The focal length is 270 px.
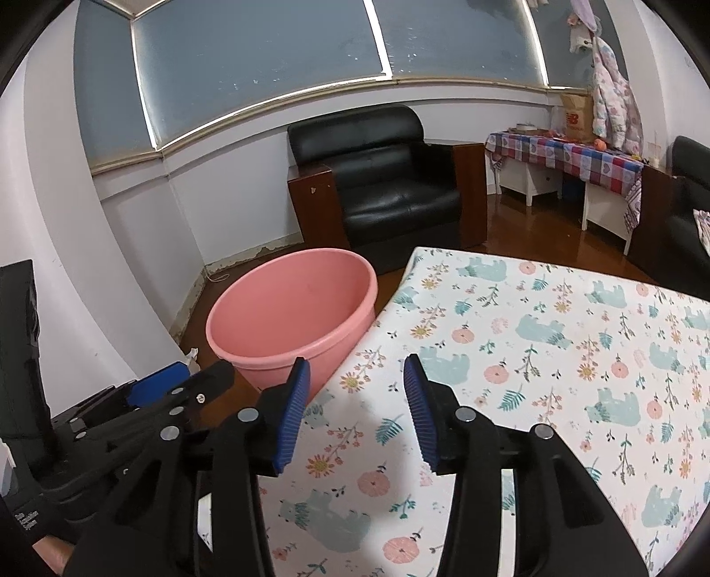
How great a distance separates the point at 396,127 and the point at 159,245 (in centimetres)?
151.4

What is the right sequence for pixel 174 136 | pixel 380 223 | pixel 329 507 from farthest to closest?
1. pixel 174 136
2. pixel 380 223
3. pixel 329 507

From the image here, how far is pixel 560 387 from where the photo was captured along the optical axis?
7.09 inches

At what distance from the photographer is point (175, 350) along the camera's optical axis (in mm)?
865

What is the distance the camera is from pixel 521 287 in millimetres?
291

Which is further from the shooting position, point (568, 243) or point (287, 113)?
point (287, 113)

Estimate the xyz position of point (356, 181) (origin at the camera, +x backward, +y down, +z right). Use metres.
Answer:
(-1.397, -0.604, 0.000)

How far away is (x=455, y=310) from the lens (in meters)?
0.293

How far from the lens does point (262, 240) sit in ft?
5.934

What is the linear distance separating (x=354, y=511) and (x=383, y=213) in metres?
1.066

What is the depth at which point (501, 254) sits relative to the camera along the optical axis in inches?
48.38

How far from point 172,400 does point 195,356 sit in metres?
1.149

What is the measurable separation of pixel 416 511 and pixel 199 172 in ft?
6.269

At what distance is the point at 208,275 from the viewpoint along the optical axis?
5.750 ft

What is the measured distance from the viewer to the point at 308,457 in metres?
0.185

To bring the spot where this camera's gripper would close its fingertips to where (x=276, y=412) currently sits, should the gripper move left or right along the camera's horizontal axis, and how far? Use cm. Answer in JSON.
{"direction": "left", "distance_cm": 2.7}

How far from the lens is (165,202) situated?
1334 mm

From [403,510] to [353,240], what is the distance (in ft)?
3.460

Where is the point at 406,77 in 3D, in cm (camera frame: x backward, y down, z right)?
(-134.2, -139.8, 32.7)

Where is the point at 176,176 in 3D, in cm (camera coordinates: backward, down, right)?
(-139.6, -77.0, -117.9)

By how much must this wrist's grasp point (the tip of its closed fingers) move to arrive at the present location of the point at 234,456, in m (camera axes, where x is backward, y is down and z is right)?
(0.072, 0.006, -0.033)

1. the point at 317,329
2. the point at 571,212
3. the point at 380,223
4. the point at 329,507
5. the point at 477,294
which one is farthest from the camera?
the point at 571,212

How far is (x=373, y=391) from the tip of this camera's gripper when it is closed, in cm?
11.5

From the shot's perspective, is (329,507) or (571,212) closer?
(329,507)

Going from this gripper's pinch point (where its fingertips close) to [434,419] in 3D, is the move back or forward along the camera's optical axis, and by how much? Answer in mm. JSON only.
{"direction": "back", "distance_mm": 52}
